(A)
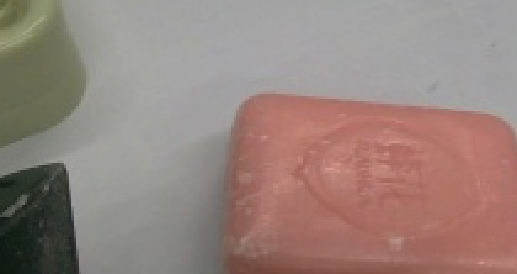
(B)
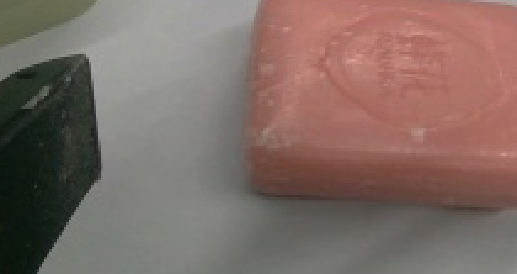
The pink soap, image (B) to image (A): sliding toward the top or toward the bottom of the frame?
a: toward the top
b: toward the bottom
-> b
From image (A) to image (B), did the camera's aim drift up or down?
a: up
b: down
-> b
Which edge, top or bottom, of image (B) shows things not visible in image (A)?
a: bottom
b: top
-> a
